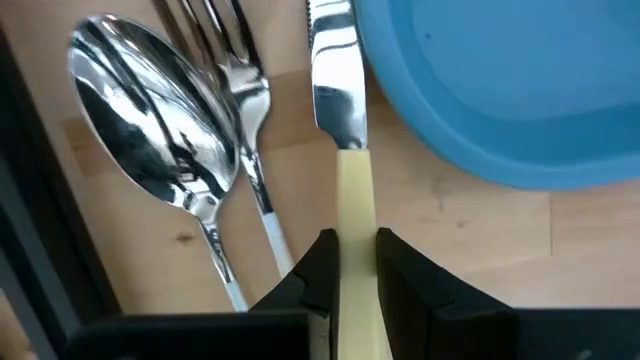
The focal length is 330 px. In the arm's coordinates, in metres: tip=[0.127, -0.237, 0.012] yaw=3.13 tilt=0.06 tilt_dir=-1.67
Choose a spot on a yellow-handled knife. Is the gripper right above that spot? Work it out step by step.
Yellow-handled knife: at (336, 95)
Going straight down, the gripper lands at: (352, 239)
Offset right in the picture: about -0.006 m
Offset up in the picture: about 0.047 m
Picture right, in the arm's axes = (cos(yaw), sin(yaw)) = (cos(3.13), sin(3.13)) = (-1.000, 0.012)
Picture up, in the arm's axes = (-sin(yaw), cos(yaw)) = (-0.012, -1.000)
Move = offset right * picture right + offset up * picture up = -0.006 * (-1.000, 0.012) + 0.047 * (-0.012, -1.000) = (0.005, -0.047) m
New position = tip + move = (0.127, -0.237) + (0.005, -0.047) = (0.132, -0.284) m
Length of the move = sqrt(0.005^2 + (-0.047)^2) = 0.047 m
Lined up (within 0.02 m)? 0.047 >= 0.02, so no
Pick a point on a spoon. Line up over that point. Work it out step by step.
Spoon: at (150, 135)
Going straight down, the gripper lands at: (352, 239)
Offset right in the picture: about -0.071 m
Offset up in the picture: about 0.033 m
Picture right, in the arm's axes = (cos(yaw), sin(yaw)) = (cos(3.13), sin(3.13)) = (-1.000, 0.012)
Picture up, in the arm's axes = (-sin(yaw), cos(yaw)) = (-0.012, -1.000)
Move = offset right * picture right + offset up * picture up = -0.071 * (-1.000, 0.012) + 0.033 * (-0.012, -1.000) = (0.071, -0.034) m
New position = tip + move = (0.127, -0.237) + (0.071, -0.034) = (0.198, -0.271) m
Length of the move = sqrt(0.071^2 + (-0.034)^2) = 0.079 m
Lined up before the move (within 0.02 m)? 0.079 >= 0.02, so no
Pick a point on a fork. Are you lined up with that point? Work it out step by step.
Fork: at (232, 90)
Going straight down, the gripper lands at: (352, 239)
Offset right in the picture: about -0.041 m
Offset up in the picture: about 0.049 m
Picture right, in the arm's axes = (cos(yaw), sin(yaw)) = (cos(3.13), sin(3.13)) = (-1.000, 0.012)
Picture up, in the arm's axes = (-sin(yaw), cos(yaw)) = (-0.012, -1.000)
Move = offset right * picture right + offset up * picture up = -0.041 * (-1.000, 0.012) + 0.049 * (-0.012, -1.000) = (0.040, -0.049) m
New position = tip + move = (0.127, -0.237) + (0.040, -0.049) = (0.167, -0.286) m
Length of the move = sqrt(0.040^2 + (-0.049)^2) = 0.063 m
Lined up (within 0.02 m)? 0.063 >= 0.02, so no
